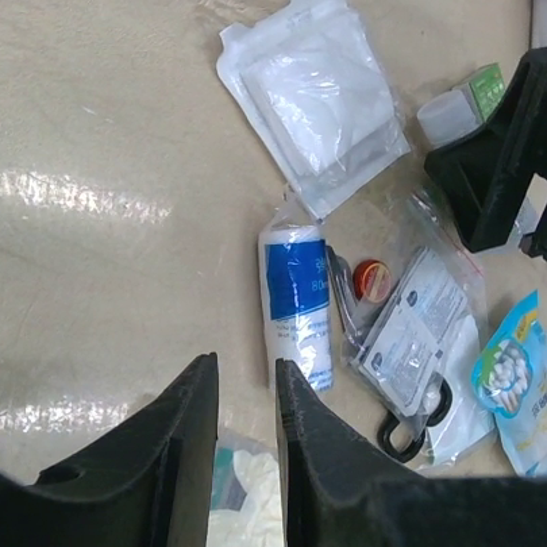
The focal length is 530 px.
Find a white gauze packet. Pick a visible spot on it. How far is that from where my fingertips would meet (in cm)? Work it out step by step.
Where the fingertips would meet: pixel (245, 367), depth ≈ 14.8 cm
White gauze packet: pixel (303, 73), depth ≈ 25.9 cm
Ahead = object depth − fingertip depth = 25.9 − 14.8 = 11.1 cm
Right of the fingertips ≈ 2.2 cm
Down from the fingertips ≈ -12.6 cm
Distance = √(ahead² + right² + down²) = √(11.1² + 2.2² + (-12.6)²) = 16.9 cm
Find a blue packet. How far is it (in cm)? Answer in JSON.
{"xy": [516, 382], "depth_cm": 36.9}
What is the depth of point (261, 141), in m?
0.269
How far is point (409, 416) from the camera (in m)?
0.311
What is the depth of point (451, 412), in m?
0.345
